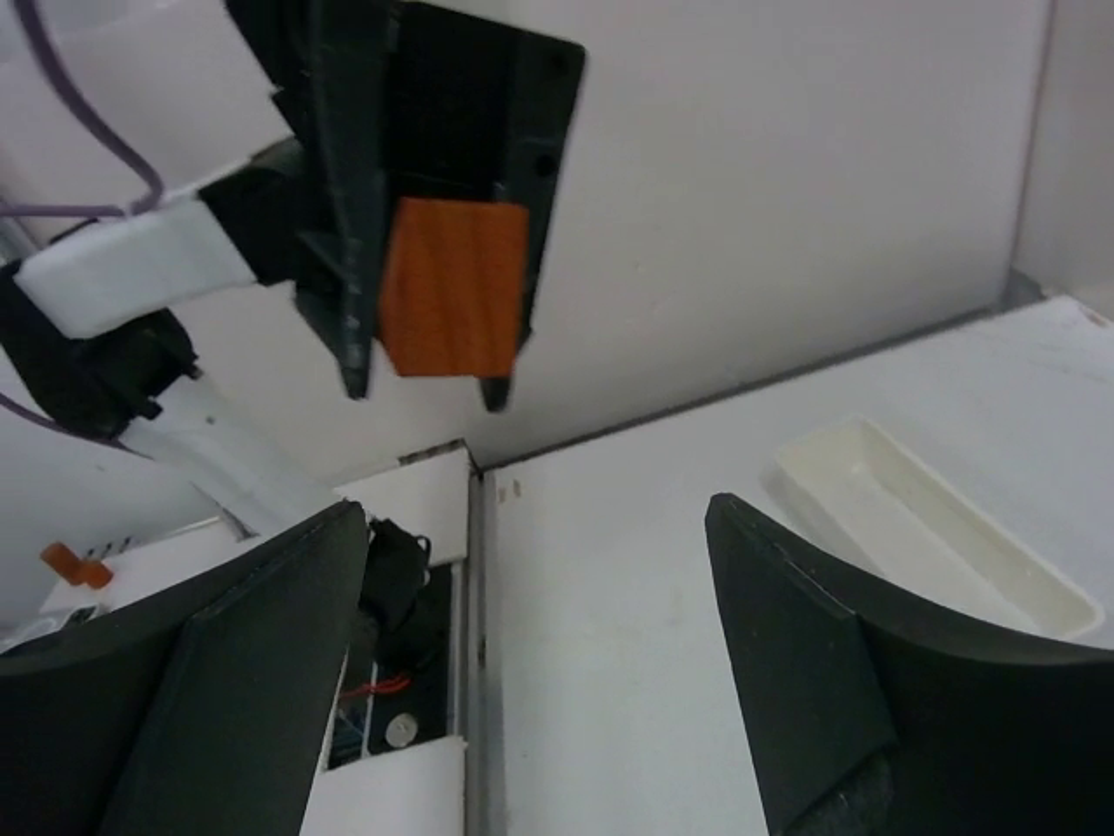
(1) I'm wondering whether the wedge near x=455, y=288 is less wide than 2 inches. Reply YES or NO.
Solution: YES
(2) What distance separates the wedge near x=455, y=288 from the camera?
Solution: 16.6 centimeters or so.
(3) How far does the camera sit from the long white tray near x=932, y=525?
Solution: Looks like 58.4 centimeters.
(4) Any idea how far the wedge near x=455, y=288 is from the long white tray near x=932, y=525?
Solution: Approximately 55.4 centimeters.
